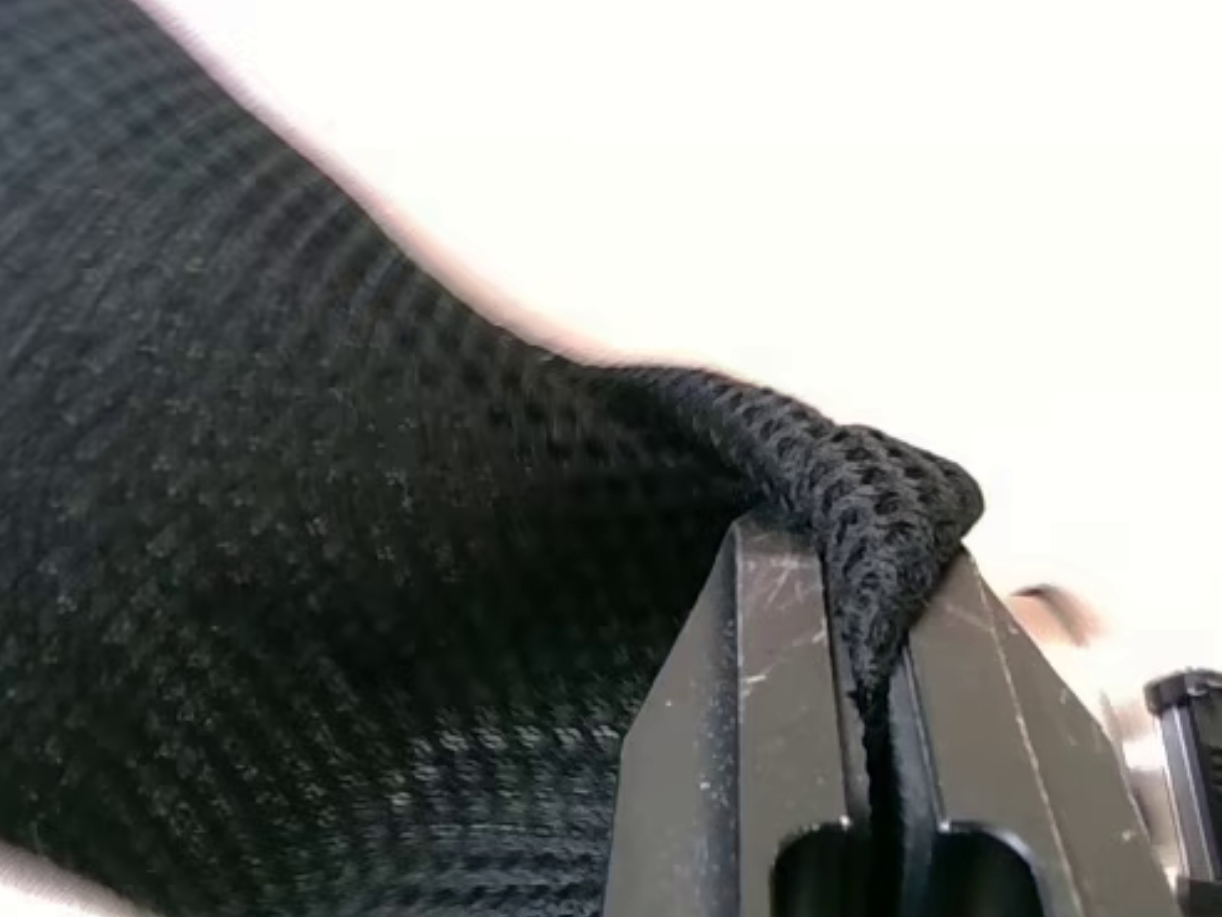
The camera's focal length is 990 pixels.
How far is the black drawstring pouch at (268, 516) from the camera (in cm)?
8.7
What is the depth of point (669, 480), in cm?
9.3
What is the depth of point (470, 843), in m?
0.09
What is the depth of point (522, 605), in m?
0.09
